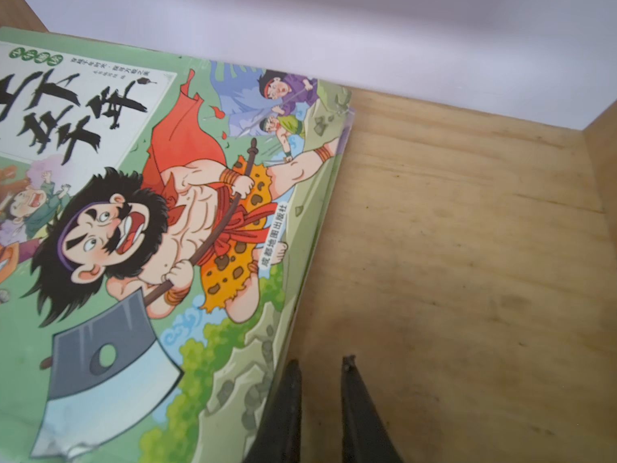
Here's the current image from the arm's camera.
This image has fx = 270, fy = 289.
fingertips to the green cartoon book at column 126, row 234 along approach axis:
35mm
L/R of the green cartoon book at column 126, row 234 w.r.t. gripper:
left
